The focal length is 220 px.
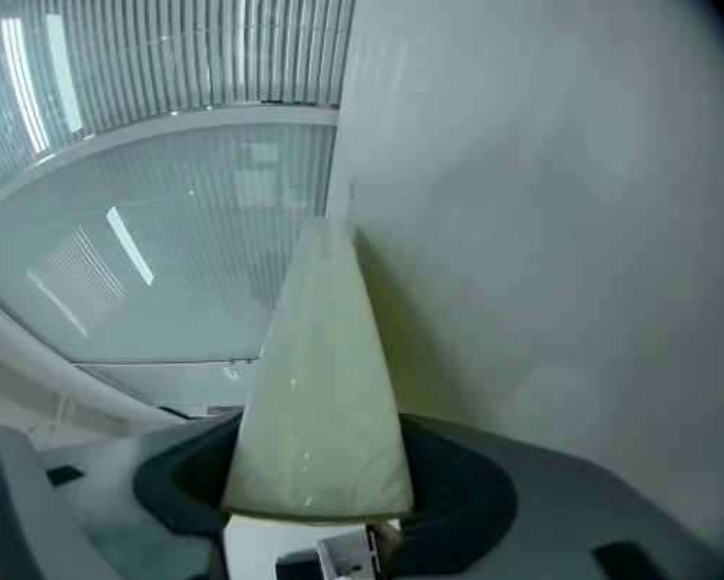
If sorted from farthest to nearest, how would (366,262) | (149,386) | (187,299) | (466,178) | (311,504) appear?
(149,386) > (187,299) > (366,262) > (466,178) > (311,504)

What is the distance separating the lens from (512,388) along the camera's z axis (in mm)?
99

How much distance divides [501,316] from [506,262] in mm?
29

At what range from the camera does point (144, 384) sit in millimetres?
1007

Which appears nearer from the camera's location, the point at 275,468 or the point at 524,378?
the point at 275,468

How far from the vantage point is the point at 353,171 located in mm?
306

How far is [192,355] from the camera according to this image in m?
0.89

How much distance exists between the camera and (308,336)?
0.10 m

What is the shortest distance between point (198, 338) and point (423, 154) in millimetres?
1050

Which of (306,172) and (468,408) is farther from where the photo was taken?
(306,172)

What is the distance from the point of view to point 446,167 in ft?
0.45

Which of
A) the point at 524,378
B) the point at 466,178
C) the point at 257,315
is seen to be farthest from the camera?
the point at 257,315

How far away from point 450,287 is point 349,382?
98 mm

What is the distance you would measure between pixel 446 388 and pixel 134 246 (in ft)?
2.40

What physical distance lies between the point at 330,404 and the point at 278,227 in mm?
517

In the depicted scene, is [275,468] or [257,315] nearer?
[275,468]

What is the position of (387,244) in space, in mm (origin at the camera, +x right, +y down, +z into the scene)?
(22, -37, 178)

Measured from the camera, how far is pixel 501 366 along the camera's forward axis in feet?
0.35

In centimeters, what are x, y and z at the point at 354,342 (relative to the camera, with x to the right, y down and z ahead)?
(-0.3, 2.6, 10.5)

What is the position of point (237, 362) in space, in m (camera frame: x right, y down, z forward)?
(-0.690, 0.405, 1.040)

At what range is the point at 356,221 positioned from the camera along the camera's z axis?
0.862 ft

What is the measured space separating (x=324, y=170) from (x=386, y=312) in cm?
38.4

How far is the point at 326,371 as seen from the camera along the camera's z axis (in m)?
0.09
